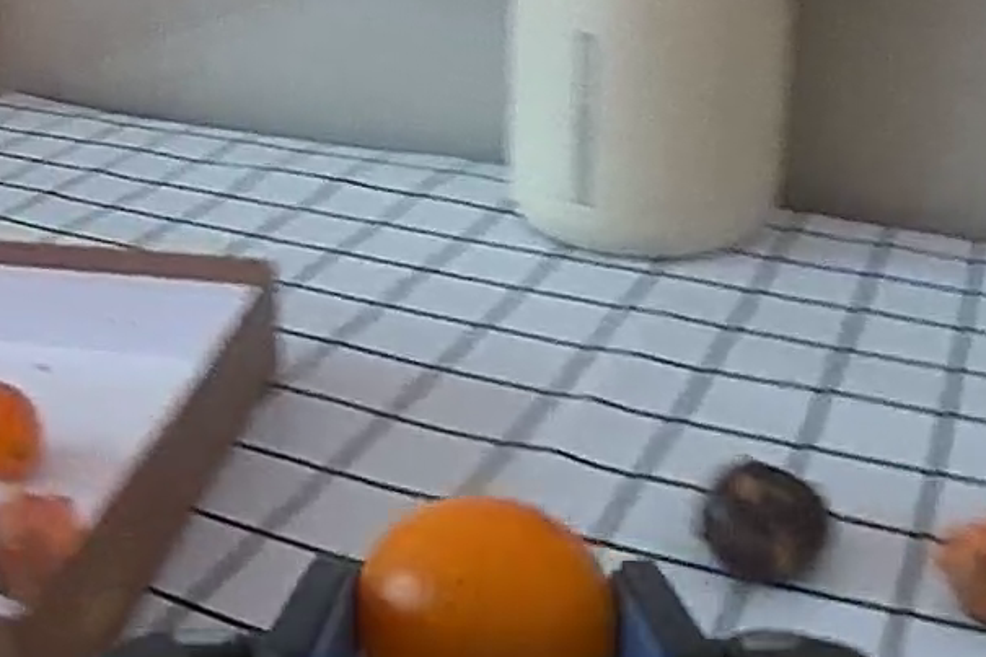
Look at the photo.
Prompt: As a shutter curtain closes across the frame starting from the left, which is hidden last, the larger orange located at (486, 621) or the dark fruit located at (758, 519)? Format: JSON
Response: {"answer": "the dark fruit"}

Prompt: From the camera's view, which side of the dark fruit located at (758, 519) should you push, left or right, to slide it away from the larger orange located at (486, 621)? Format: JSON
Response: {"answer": "left"}

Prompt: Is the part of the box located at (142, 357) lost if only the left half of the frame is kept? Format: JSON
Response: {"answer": "no"}

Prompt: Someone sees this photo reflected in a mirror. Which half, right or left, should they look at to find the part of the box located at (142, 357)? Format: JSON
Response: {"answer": "right"}

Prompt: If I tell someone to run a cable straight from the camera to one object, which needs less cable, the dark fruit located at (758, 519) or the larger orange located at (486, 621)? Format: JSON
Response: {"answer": "the larger orange"}

